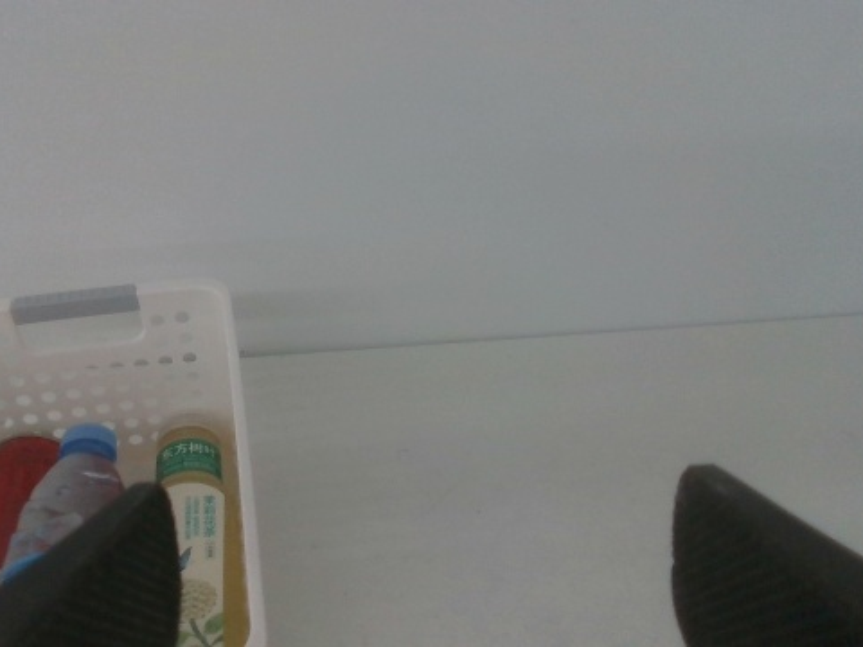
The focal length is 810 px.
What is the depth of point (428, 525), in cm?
54.8
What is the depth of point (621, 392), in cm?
64.7
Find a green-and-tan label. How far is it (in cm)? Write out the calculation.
Pixel: (191, 455)
Edge pixels: (157, 459), (220, 459)
Span in pixels = 220 - 157 = 63 px
True span ~ 4.0 cm
Depth = focal length * true span / span in pixels = 810 * 4.0 / 63 = 51.4 cm
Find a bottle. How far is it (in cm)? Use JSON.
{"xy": [80, 486], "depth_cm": 44.4}
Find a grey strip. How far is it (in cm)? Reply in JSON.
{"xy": [54, 306], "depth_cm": 49.2}
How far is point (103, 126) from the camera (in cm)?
53.6
